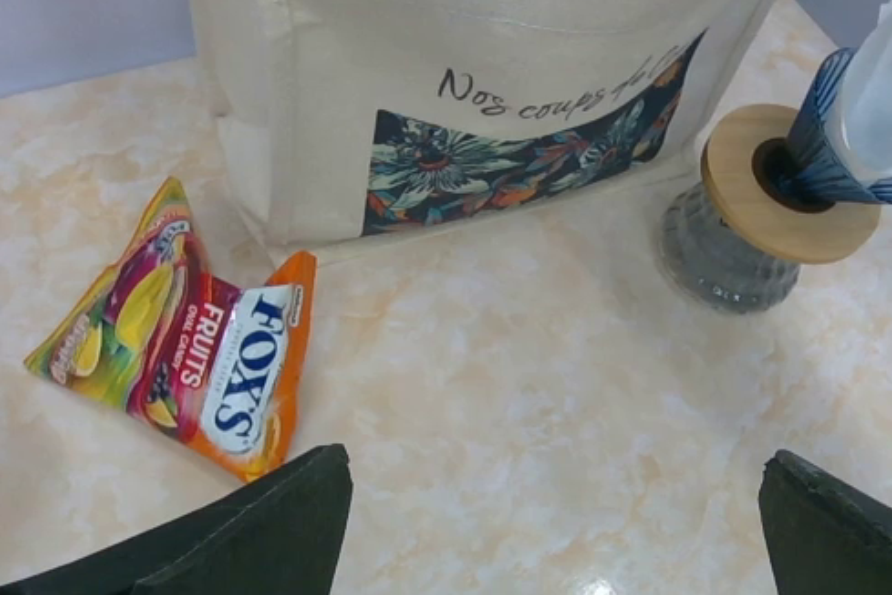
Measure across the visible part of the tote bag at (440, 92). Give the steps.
Actual span ≈ 35.1 cm
Opposite edges: (212, 92), (721, 92)
Apparent span = 721 - 212 = 509 px
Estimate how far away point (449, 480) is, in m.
0.429
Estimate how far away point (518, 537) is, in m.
0.423
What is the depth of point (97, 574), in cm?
8.3
